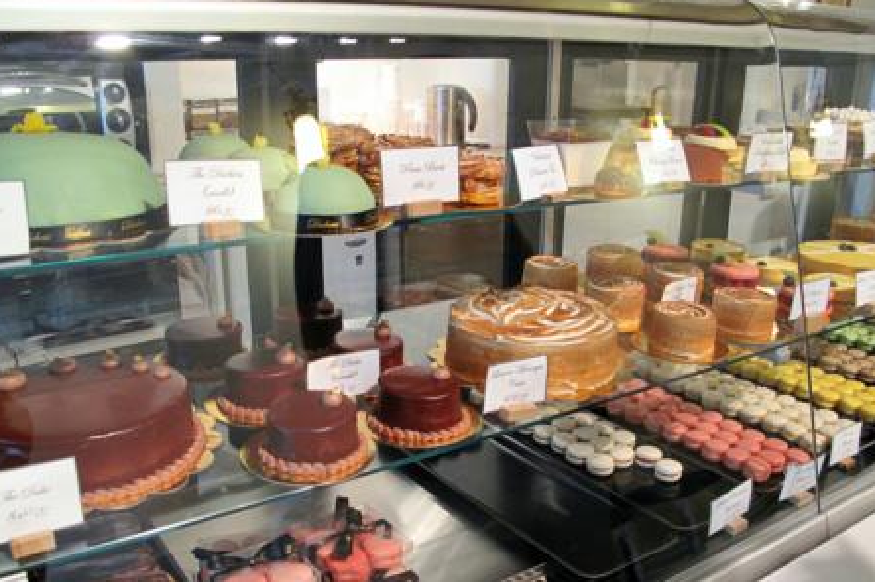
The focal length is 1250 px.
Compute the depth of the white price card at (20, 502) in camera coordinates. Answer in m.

approx. 0.96 m

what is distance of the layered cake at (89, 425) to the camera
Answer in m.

approx. 1.05 m

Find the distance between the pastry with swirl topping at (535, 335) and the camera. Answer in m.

approx. 1.32 m

